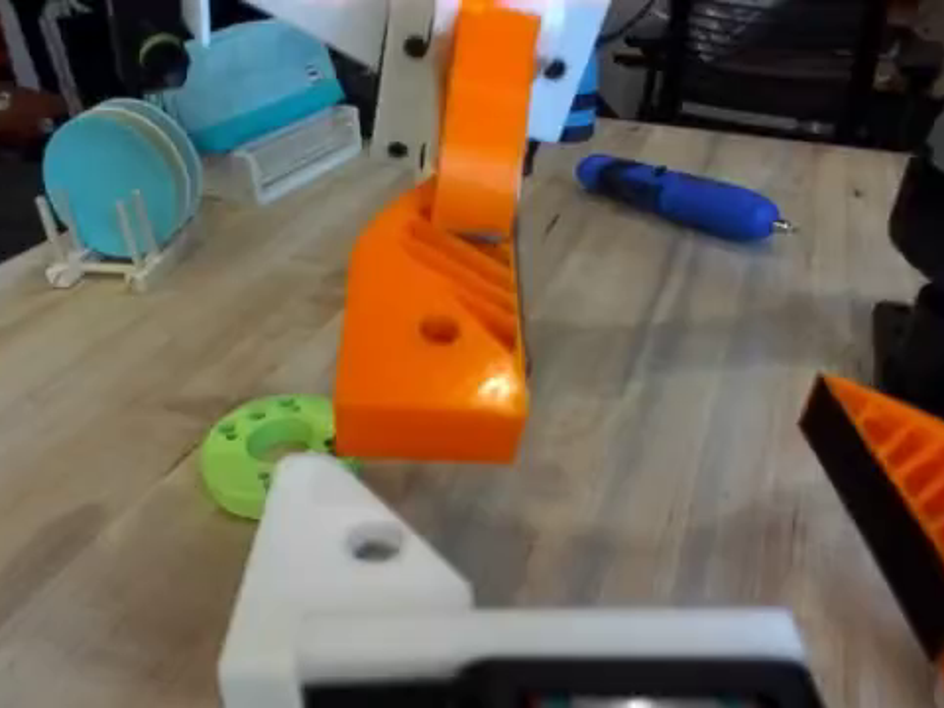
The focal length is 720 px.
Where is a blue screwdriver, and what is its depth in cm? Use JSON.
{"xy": [724, 209], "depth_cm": 63.8}
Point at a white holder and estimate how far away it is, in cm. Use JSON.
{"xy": [152, 258], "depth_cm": 59.7}
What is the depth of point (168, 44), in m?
0.293
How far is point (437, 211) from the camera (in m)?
0.161
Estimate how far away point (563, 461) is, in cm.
42.0
